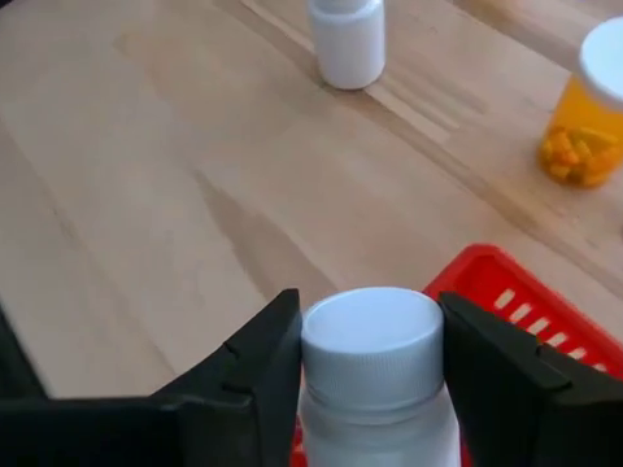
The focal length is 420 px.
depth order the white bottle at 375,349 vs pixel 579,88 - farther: pixel 579,88
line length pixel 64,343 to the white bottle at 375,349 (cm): 19.1
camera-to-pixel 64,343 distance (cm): 21.7
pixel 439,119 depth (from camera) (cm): 23.4
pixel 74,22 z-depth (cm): 32.5
